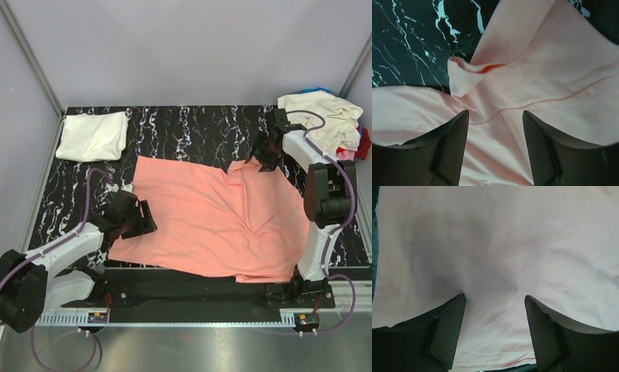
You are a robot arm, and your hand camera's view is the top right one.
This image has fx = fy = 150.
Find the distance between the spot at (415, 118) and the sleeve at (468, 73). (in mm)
Roughly 195 millimetres.
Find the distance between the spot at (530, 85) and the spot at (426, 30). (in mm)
Roughly 146 millimetres.
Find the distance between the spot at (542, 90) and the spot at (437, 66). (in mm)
Roughly 147 millimetres.
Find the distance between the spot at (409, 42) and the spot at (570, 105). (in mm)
Roughly 227 millimetres.
